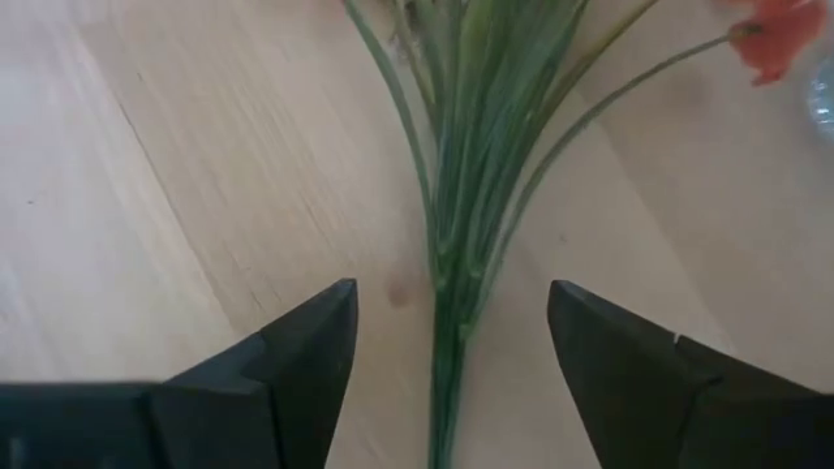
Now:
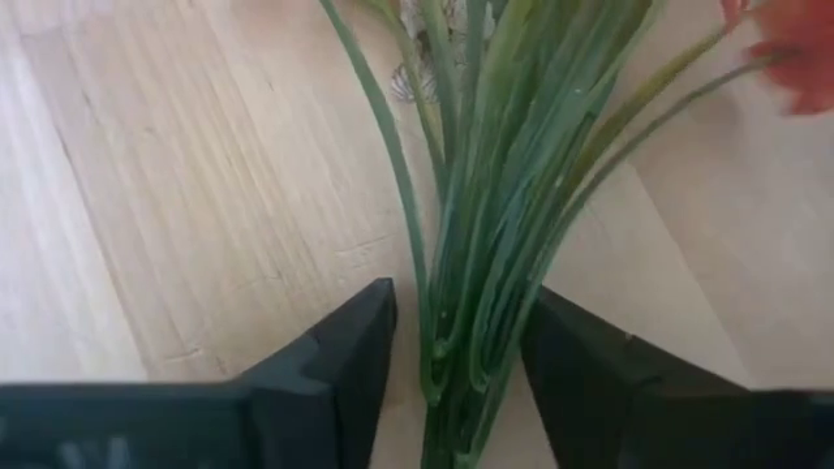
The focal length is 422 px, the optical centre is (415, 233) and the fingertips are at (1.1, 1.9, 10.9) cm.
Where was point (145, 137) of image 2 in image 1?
[191, 106]
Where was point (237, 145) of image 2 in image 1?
[266, 107]
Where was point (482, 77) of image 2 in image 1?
[462, 38]
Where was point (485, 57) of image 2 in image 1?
[463, 21]
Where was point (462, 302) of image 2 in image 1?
[457, 214]
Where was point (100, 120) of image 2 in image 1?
[153, 94]
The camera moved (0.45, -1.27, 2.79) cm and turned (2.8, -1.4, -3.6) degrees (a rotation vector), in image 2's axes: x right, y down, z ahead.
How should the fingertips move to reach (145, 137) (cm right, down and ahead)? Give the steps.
In image 1: (191, 106)
Lens distortion: small
Without the rotation = (191, 106) rotated by (-2.8, 1.4, 3.6) degrees = (215, 117)
Parallax in x = 215 − 145 = 70 px
Pixels from centre = 215 − 415 = -200 px
Depth = (focal length × move right − pixels from centre × move ahead) / parallax = (422 × 0.45 − (-200) × 2.79) / 70 = (189.9 − (-558)) / 70 = 747.9 / 70 = 10.7 cm
Right of the camera = (x − centre x) × depth / focal length = (145 − 415) × 10.7 / 422 = -6.8 cm
Down from the camera = (y − centre y) × depth / focal length = (137 − 233) × 10.7 / 422 = -2.4 cm
From the fingertips = (right, down, depth) − fingertips = (-6.8, -2.4, 10.7) − (1.1, 1.9, 10.9) = (-7.9, -4.3, -0.2) cm
Would the fingertips close on that exact spot? no
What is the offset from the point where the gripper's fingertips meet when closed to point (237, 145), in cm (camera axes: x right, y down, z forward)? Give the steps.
In image 1: (266, 107)
Lens distortion: small
Without the rotation = (266, 107) rotated by (-2.8, 1.4, 3.6) degrees = (287, 122)
Parallax in x = 287 − 237 = 50 px
Pixels from centre = 287 − 415 = -128 px
Depth = (focal length × move right − pixels from centre × move ahead) / parallax = (422 × 0.45 − (-128) × 2.79) / 50 = (189.9 − (-357.12)) / 50 = 547.02 / 50 = 10.9 cm
Right of the camera = (x − centre x) × depth / focal length = (237 − 415) × 10.9 / 422 = -4.6 cm
Down from the camera = (y − centre y) × depth / focal length = (145 − 233) × 10.9 / 422 = -2.3 cm
From the fingertips = (right, down, depth) − fingertips = (-4.6, -2.3, 10.9) − (1.1, 1.9, 10.9) = (-5.7, -4.2, 0.0) cm
Would the fingertips close on that exact spot? no
